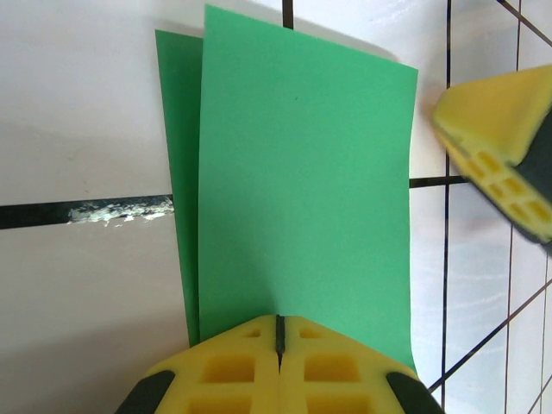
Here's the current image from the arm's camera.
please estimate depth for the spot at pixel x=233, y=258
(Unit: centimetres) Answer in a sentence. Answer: I'd say 8.6 centimetres.
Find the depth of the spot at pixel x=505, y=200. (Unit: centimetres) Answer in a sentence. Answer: The spot at pixel x=505, y=200 sits about 13.5 centimetres away.
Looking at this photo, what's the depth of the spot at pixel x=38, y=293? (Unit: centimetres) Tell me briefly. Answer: Roughly 6.1 centimetres from the viewpoint.
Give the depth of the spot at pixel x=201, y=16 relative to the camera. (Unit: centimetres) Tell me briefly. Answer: Close to 7.7 centimetres.
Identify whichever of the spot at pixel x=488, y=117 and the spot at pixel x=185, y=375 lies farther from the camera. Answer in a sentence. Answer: That's the spot at pixel x=488, y=117.
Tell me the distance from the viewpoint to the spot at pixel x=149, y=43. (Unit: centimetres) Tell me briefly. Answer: Maybe 7.0 centimetres.
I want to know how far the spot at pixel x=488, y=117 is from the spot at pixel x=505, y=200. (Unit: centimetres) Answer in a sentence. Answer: My estimate is 3.9 centimetres.
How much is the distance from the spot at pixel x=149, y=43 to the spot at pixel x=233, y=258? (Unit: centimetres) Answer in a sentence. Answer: I'd say 5.2 centimetres.
